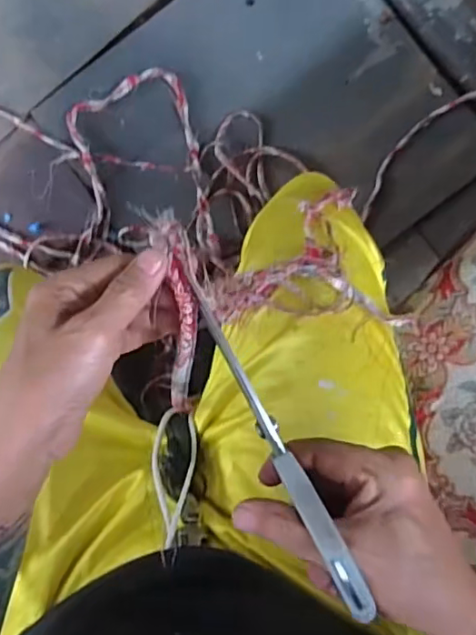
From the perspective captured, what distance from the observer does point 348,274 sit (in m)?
0.458

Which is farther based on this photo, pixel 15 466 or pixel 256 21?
pixel 256 21

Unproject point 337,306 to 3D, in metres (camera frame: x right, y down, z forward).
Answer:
(0.077, -0.010, 0.439)

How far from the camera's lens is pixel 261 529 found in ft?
1.030

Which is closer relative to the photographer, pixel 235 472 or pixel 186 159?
pixel 235 472

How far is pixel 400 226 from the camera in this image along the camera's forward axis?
95.7cm

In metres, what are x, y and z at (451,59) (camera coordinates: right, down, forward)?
(0.367, -0.447, 0.948)

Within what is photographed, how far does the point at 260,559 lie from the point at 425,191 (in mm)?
742

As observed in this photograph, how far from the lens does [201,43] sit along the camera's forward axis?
36.43 inches

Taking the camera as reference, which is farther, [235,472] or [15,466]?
[235,472]

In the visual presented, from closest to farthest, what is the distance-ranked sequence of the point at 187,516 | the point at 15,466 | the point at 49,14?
the point at 15,466 < the point at 187,516 < the point at 49,14

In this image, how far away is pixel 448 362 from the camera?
506 mm

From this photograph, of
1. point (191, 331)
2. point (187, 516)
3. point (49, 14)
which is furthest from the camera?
point (49, 14)

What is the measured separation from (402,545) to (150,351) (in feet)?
2.186

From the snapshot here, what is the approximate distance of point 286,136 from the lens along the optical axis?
0.942 meters

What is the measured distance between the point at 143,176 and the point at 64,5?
34.4cm

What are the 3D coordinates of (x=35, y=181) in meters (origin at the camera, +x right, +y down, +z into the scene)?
(-0.360, -0.243, 0.930)

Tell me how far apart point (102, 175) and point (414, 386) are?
643 mm

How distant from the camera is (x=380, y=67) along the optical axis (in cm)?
95.6

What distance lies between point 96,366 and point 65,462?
215 mm

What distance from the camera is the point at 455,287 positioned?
51.9cm

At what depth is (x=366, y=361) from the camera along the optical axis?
0.437 metres

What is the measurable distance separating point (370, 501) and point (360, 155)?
749 mm
